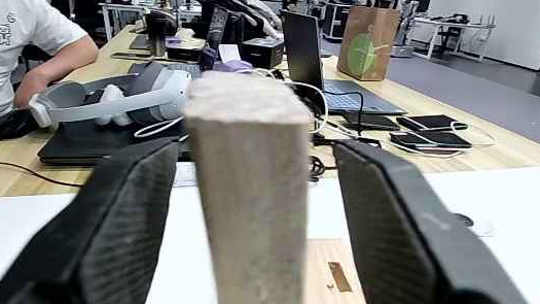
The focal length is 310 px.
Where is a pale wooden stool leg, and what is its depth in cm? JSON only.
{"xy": [246, 243], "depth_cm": 9.4}
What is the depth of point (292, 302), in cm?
10.7
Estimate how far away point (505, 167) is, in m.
0.635
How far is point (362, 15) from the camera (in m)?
1.255
